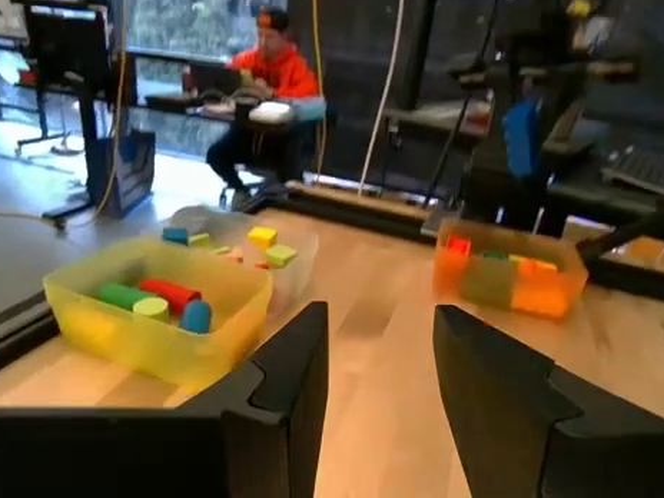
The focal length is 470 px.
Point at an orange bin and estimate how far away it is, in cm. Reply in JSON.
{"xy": [513, 269], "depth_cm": 57.6}
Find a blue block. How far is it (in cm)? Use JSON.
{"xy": [175, 233], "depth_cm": 54.8}
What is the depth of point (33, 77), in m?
2.355
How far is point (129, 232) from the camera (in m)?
2.738
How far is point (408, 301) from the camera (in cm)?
58.7
